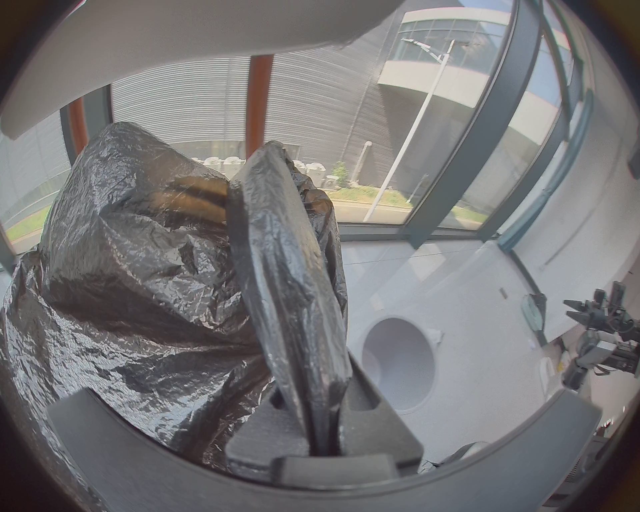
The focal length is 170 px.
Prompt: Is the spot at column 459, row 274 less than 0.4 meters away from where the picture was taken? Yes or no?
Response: No

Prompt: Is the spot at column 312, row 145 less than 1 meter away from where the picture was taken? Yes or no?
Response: Yes

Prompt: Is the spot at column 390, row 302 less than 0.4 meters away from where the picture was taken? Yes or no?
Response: No

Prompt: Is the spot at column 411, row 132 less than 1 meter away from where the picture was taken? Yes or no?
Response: Yes

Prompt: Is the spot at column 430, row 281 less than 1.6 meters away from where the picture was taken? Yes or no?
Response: Yes

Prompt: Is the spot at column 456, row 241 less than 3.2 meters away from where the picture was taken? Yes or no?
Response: Yes

